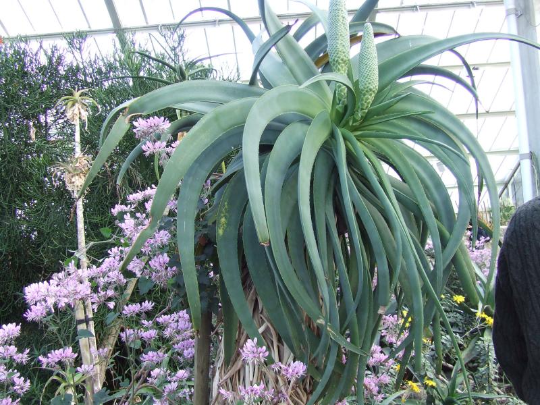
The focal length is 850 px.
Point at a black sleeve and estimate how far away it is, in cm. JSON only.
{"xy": [507, 327], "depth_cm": 172.1}
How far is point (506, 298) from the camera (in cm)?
172.1
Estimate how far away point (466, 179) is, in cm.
221.7
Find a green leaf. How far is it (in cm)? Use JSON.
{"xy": [254, 132], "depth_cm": 196.0}
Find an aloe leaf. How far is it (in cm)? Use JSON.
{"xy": [304, 204], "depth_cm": 198.3}
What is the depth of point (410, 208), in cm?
230.7
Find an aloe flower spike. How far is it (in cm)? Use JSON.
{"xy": [367, 72], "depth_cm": 225.9}
